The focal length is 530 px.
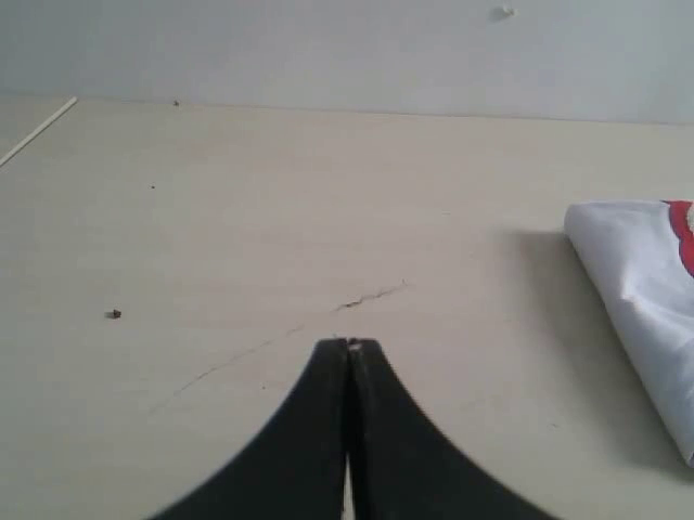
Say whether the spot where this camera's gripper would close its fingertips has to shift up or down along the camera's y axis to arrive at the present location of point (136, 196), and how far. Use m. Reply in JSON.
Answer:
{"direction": "up", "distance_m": 0.068}

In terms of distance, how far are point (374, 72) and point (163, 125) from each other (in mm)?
257

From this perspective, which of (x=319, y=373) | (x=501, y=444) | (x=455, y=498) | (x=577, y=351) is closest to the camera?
(x=455, y=498)

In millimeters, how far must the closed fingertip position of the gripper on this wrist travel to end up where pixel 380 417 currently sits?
37

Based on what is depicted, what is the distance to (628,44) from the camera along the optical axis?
60.9 cm

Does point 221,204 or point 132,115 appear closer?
point 221,204

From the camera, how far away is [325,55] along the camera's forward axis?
63.1 cm

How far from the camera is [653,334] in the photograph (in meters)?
0.329

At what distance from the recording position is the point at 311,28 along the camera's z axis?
61.1 centimetres

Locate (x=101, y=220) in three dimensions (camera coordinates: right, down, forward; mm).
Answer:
(-211, -13, 464)

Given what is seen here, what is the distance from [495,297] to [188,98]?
0.468 meters

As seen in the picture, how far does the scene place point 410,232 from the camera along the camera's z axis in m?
0.462

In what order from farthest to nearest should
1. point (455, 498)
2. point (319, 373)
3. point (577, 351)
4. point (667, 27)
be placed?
1. point (667, 27)
2. point (577, 351)
3. point (319, 373)
4. point (455, 498)

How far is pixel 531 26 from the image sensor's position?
1.974 ft

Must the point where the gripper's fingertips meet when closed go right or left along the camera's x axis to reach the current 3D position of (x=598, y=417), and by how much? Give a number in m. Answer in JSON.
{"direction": "right", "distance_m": 0.145}

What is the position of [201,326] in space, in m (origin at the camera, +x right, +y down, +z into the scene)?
(-0.098, 0.062, 0.365)

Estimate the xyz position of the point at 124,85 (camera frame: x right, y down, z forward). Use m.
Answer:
(-0.274, -0.187, 0.666)

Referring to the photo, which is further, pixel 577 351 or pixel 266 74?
pixel 266 74

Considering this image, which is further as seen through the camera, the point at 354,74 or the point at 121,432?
the point at 354,74

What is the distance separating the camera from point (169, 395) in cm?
31.8

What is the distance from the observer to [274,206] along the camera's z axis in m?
0.489

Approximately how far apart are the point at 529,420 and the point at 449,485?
27.3 centimetres

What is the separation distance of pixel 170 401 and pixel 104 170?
30.5 centimetres

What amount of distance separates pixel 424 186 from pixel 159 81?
363 mm

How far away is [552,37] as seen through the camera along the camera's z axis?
1.996 ft

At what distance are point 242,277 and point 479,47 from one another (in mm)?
402

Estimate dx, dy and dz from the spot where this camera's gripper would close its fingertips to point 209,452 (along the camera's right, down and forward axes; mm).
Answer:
(-75, 85, 170)
